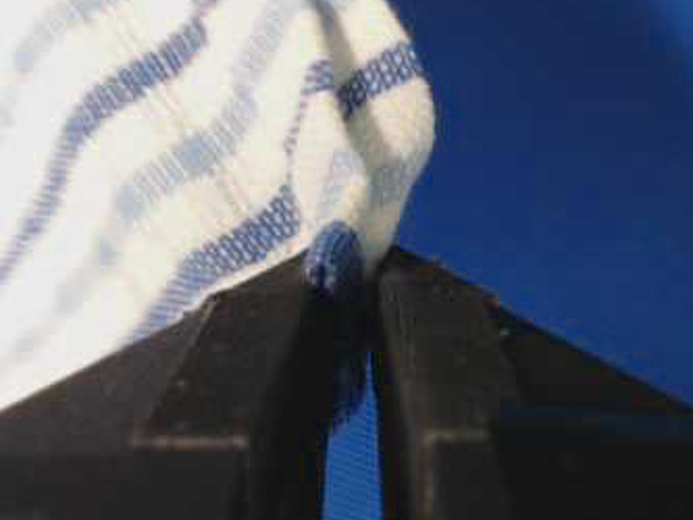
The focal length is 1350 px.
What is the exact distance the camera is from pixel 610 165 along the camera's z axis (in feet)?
0.90

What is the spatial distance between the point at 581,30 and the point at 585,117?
21 mm

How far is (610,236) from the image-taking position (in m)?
0.27

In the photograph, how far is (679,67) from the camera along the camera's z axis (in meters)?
0.28

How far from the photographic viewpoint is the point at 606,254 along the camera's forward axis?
26.8 cm

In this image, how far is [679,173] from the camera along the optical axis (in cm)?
27.4

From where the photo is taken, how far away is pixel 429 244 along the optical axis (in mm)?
268

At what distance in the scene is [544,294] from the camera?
0.870 ft

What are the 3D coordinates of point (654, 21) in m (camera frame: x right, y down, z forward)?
(0.065, -0.051, 0.286)

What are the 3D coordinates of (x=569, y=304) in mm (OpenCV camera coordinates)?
(44, 9, 264)

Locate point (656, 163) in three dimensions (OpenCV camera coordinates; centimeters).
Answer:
(6.3, -2.0, 27.5)

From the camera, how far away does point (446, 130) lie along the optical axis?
0.28 metres

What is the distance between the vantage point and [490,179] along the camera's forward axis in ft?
0.90
